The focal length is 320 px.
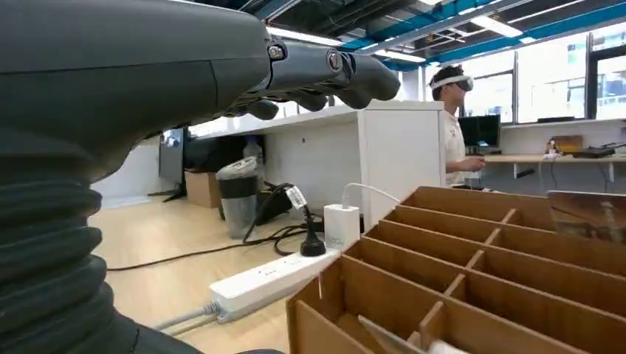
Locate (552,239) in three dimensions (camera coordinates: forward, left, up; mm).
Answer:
(204, -154, -39)

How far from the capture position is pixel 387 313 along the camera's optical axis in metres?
0.239

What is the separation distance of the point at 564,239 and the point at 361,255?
0.489 ft

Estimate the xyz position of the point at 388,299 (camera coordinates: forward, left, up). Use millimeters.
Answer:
(236, -57, -88)

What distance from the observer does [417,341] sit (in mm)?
182

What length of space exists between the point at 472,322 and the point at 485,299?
0.085 ft

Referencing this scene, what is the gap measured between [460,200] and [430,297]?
4.64 inches

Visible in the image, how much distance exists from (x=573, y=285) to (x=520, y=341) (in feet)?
0.176

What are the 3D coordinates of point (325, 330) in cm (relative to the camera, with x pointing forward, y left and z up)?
(22.4, -0.9, -10.6)

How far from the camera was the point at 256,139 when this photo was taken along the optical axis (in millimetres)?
1116

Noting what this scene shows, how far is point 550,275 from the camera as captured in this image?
0.187 meters

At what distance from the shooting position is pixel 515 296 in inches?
7.12

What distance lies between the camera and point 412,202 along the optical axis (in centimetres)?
32.1

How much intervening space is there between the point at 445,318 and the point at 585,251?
0.308 feet

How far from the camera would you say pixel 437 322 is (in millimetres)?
186

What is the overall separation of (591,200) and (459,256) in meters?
0.087

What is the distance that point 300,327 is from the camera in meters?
0.255

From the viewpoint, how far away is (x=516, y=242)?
8.75 inches
